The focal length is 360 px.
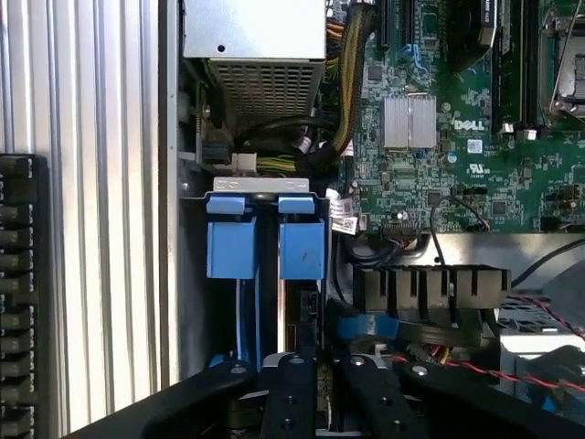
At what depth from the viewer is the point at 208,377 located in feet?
0.33

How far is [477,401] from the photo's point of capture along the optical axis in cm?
8.6

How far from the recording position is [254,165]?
0.22 meters

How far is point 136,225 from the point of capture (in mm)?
328

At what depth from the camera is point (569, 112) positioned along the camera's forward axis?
11.44 inches

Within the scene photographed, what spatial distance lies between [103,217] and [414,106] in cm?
29.0

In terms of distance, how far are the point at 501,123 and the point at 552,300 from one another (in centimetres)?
14.7

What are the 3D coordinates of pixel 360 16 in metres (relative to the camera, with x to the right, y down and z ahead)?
(0.043, -0.130, 0.225)

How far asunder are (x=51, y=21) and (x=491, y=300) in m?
0.42

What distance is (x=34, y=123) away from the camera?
319mm

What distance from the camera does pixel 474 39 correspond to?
0.805 ft

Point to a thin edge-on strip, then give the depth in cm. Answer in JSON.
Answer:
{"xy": [281, 315], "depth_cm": 17.6}

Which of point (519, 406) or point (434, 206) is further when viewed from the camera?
point (434, 206)

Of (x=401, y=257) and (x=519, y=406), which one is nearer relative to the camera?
(x=519, y=406)

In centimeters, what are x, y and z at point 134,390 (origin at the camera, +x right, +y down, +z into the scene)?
(-14.7, 15.5, 33.3)

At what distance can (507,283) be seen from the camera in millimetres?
237

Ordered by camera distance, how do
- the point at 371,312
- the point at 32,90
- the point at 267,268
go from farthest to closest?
the point at 32,90 → the point at 371,312 → the point at 267,268

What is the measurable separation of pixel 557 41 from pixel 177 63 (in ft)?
1.08
